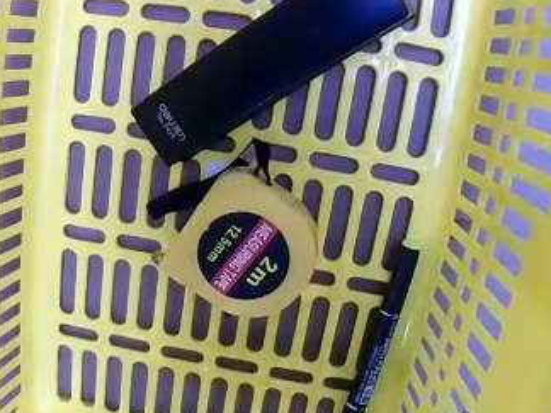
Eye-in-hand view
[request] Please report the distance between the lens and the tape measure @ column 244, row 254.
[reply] 0.258 meters, roughly.
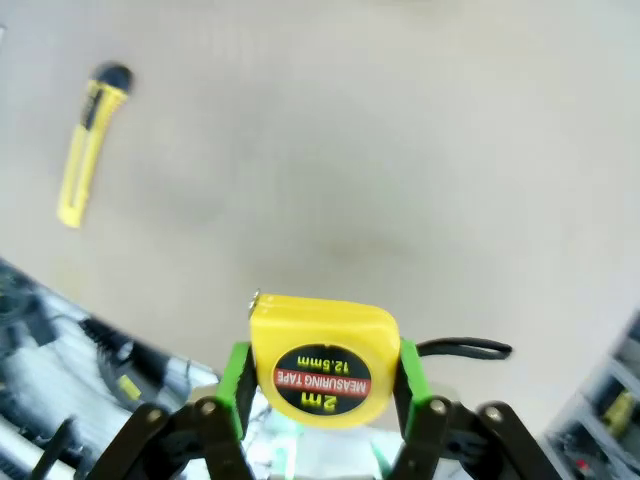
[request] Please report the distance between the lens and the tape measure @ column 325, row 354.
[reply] 0.128 meters, roughly.
